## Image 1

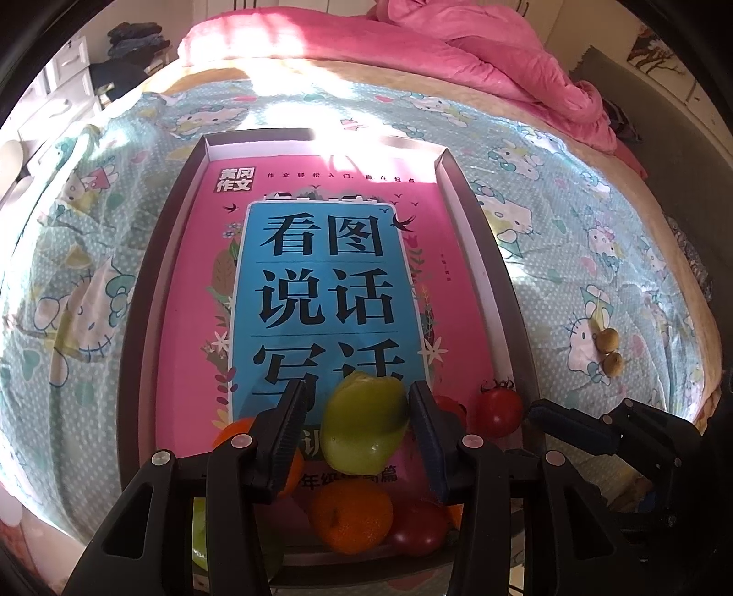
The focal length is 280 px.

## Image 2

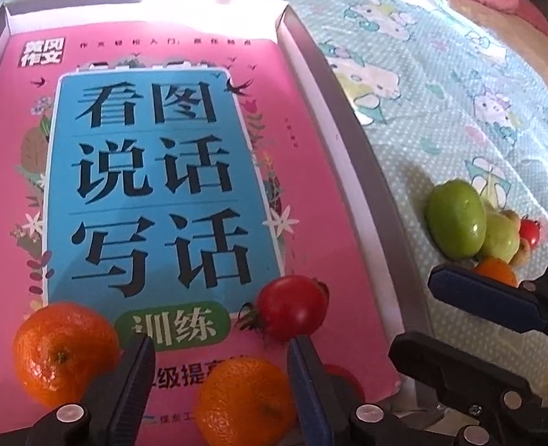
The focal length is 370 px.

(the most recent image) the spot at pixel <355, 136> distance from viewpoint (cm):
20.6
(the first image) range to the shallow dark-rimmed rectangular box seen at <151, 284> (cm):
13.3
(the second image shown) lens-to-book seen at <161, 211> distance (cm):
16.8
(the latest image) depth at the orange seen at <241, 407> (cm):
11.0
